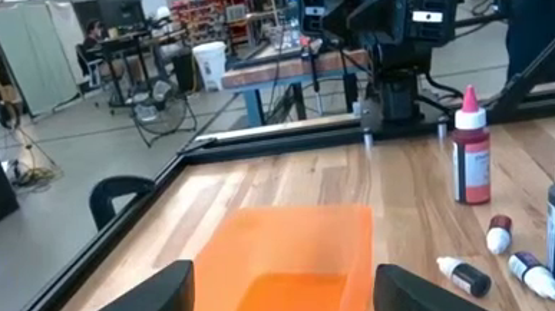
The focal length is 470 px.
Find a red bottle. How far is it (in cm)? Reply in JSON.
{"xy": [469, 136], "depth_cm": 45.5}
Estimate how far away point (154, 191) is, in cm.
68.1
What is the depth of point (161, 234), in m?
0.577
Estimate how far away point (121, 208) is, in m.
0.676
